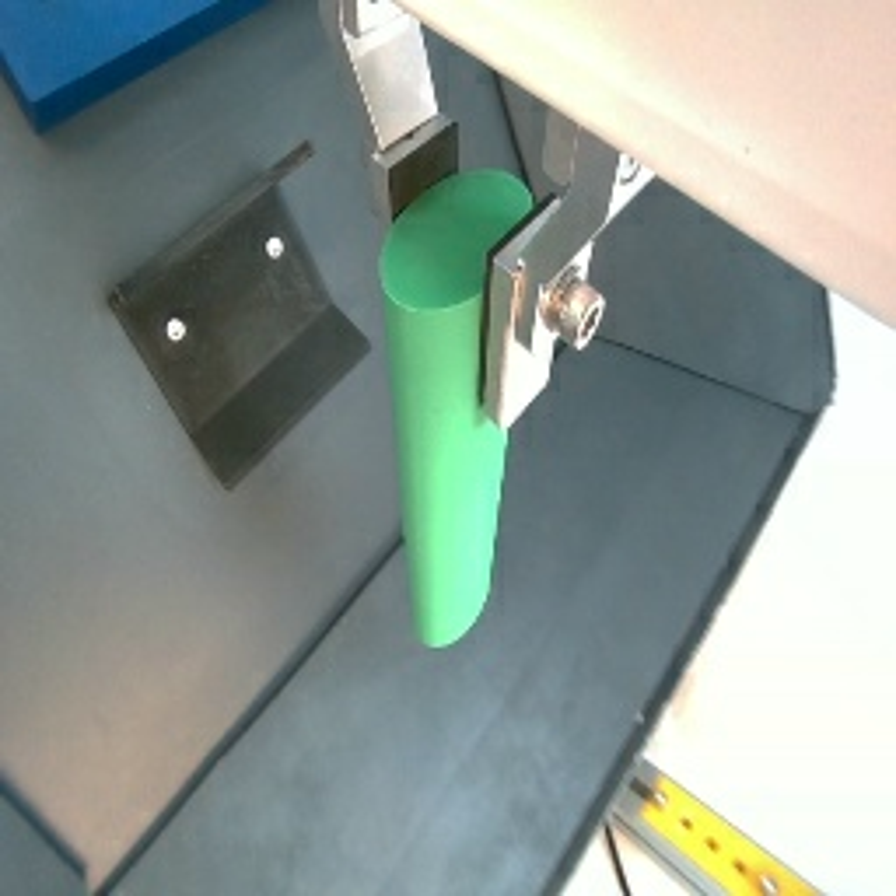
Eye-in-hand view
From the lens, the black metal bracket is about 357 millimeters away.
